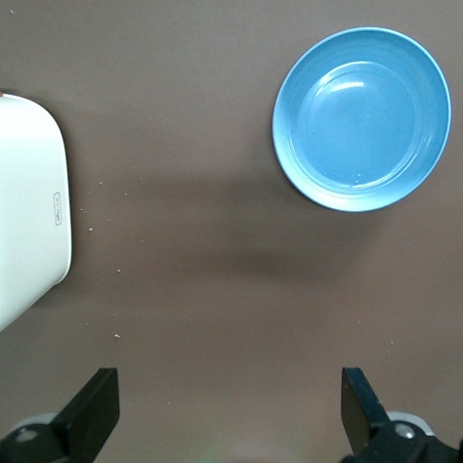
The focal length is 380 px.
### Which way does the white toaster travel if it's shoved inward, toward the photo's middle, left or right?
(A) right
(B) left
(A)

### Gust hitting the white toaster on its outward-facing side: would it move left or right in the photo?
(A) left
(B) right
(B)

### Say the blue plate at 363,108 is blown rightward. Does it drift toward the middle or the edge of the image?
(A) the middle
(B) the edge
(B)

